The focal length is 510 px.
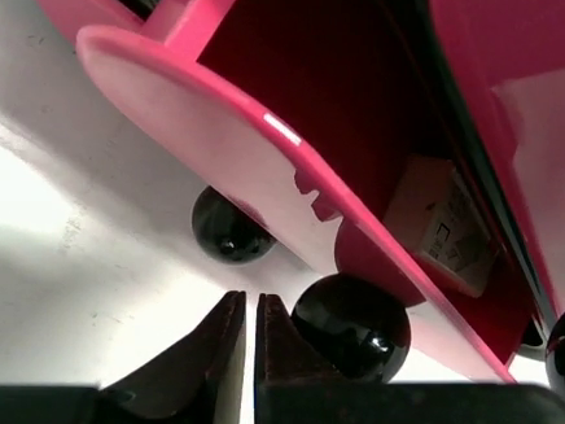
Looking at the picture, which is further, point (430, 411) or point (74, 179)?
point (74, 179)

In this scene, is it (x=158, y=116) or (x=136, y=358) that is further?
(x=136, y=358)

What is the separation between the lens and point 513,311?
17.2 centimetres

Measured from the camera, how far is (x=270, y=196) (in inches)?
4.28

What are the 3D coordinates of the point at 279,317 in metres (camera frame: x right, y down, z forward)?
(-0.001, 0.025, 0.119)

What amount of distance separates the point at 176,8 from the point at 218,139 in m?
0.025

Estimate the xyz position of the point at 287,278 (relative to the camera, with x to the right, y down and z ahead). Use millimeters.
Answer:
(2, 33, 252)

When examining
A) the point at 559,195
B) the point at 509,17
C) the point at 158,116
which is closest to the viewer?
the point at 509,17

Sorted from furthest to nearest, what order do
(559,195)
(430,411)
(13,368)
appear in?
(13,368), (559,195), (430,411)

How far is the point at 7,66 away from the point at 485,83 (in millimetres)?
136

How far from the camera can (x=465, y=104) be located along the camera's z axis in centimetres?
7.5

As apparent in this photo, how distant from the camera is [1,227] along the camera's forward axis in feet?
0.513

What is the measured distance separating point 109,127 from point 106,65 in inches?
3.47

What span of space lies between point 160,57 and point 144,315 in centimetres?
14.7

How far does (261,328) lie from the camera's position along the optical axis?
0.363 ft

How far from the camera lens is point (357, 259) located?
118 millimetres

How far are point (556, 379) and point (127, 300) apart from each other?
150 mm

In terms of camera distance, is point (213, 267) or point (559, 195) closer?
point (559, 195)

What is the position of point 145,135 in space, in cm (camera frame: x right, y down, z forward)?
(-4.9, -2.7, 18.3)

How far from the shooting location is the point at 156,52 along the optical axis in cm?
7.2

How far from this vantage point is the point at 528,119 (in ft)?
0.232

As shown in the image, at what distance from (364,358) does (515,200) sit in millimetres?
53

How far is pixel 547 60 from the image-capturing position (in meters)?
0.061
